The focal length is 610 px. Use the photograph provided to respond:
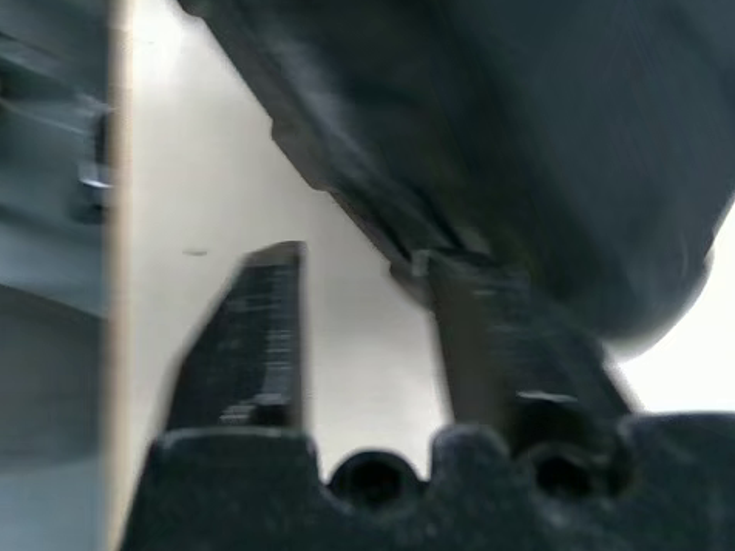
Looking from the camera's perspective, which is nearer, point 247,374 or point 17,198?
point 247,374

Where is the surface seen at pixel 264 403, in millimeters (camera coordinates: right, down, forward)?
(-11, 14, 67)

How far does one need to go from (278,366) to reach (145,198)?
0.315 ft

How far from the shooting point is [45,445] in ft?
0.973

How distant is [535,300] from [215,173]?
96mm

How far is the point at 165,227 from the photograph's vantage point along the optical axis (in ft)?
0.492

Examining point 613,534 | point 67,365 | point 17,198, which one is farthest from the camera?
point 17,198

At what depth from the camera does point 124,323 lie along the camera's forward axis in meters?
0.144

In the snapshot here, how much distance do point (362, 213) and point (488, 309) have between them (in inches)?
2.39

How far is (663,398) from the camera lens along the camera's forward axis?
0.175 meters

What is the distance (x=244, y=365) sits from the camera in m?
0.070

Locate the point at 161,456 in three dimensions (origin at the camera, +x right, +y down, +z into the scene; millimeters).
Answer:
(-21, 18, 61)

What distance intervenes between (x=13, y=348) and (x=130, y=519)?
0.876 ft

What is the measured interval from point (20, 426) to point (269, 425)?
0.267m

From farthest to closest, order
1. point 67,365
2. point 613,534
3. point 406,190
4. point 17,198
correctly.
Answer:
point 17,198, point 67,365, point 406,190, point 613,534

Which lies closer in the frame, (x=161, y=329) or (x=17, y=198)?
(x=161, y=329)

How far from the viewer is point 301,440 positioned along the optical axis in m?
0.063

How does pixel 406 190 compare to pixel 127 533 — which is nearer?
pixel 127 533

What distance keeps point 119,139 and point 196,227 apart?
0.031m

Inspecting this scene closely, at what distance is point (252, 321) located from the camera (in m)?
0.077

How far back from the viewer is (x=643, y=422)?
0.202 ft

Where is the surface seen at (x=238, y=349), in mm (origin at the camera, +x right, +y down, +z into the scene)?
(-15, 9, 72)

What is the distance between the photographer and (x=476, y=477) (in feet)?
0.191
